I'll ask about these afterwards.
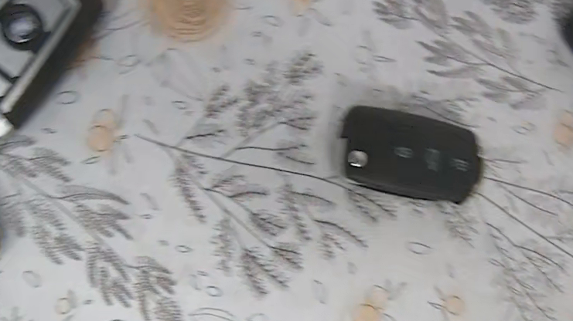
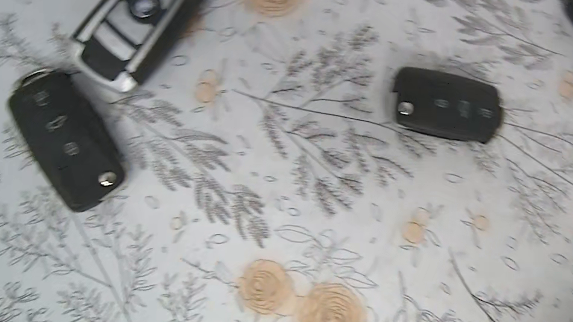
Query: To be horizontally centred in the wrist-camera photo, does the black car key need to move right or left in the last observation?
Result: Left
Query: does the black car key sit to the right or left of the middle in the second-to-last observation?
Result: Right
